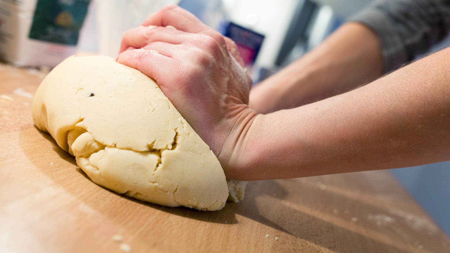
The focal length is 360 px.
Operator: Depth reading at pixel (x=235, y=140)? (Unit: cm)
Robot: approx. 35.2 cm
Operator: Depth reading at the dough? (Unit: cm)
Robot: approx. 30.3 cm
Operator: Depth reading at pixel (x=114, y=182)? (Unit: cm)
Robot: approx. 30.1 cm
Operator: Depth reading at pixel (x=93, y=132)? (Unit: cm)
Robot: approx. 30.6 cm
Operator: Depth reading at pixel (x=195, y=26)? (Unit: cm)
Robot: approx. 39.3 cm
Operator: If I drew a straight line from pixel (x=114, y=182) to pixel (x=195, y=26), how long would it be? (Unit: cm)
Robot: approx. 19.3 cm
